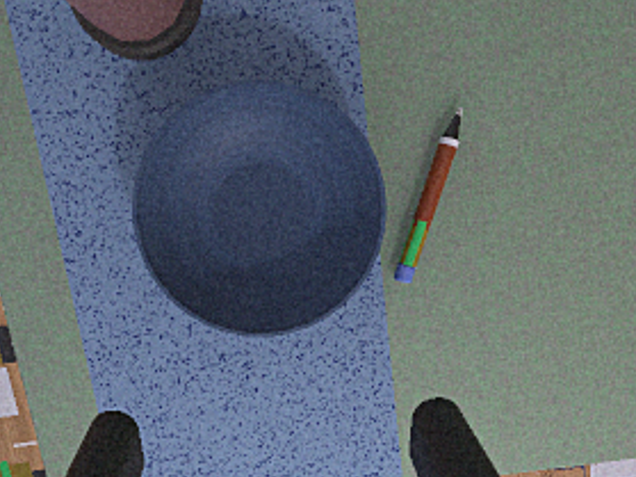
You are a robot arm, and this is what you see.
Distance of the marker at 429,201 from the lens?
a: 15.1 in b: 27.9 in

a

Please determine how far apart the marker at 429,201 and point 80,53 are.
a: 21.5 in b: 10.7 in c: 43.0 in d: 86.1 in

b

what is distance of point 390,462 to the camera
a: 131.5 in b: 32.8 in c: 65.6 in d: 16.4 in

d

Quick one: depth of the bowl at 258,208?
a: 3.2 in b: 15.0 in c: 6.9 in

b

Please tell me the depth of point 128,94 as seen from the camera.
a: 14.5 in b: 5.1 in c: 8.6 in

a

